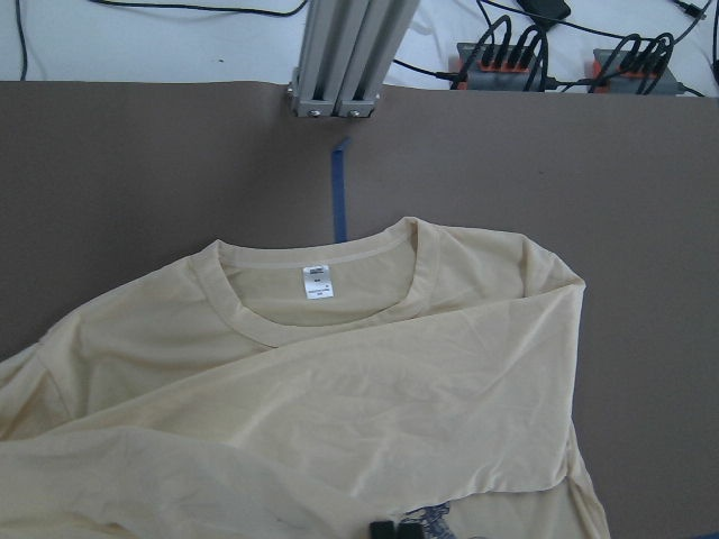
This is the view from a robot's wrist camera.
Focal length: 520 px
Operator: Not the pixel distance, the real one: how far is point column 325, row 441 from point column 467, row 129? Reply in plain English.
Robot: roughly 28.9 centimeters
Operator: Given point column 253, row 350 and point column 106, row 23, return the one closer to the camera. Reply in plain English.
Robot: Point column 253, row 350, by the look of it.
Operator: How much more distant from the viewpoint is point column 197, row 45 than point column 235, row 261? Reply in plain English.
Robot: 14.7 centimeters, approximately.
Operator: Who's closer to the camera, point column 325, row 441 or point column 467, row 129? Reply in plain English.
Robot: Point column 325, row 441 is the nearer one.
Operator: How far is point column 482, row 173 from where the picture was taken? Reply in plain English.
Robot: Roughly 45.6 centimeters.
